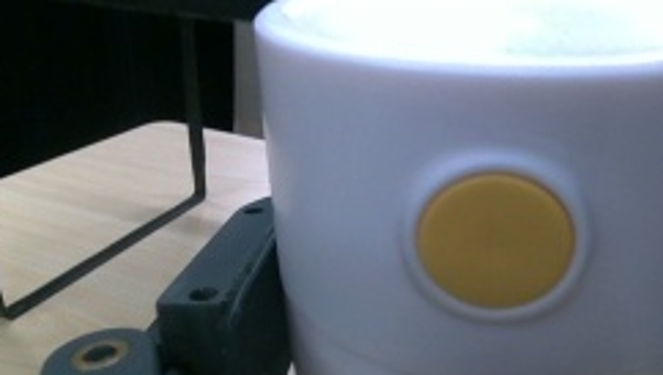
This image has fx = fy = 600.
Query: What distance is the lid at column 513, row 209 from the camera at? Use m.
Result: 0.053 meters
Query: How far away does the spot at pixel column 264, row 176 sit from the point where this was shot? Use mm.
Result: 613 millimeters
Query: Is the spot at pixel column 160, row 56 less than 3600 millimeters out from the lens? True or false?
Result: true
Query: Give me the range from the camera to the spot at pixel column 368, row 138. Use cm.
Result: 5.6 centimeters
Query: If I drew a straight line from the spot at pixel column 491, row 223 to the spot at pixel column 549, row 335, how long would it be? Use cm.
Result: 1.4 centimeters
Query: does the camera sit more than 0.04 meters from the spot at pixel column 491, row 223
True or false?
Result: true
